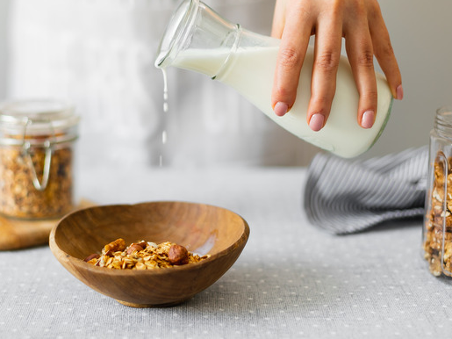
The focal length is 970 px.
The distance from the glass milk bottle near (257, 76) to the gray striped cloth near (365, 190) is 24.0 centimeters.
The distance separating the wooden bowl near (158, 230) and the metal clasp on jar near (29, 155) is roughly 16.5 centimeters.
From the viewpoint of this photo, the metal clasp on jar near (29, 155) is 92.7 centimeters away.
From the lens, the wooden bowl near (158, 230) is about 84.5 centimeters away.
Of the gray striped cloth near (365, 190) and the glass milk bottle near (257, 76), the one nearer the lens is the glass milk bottle.
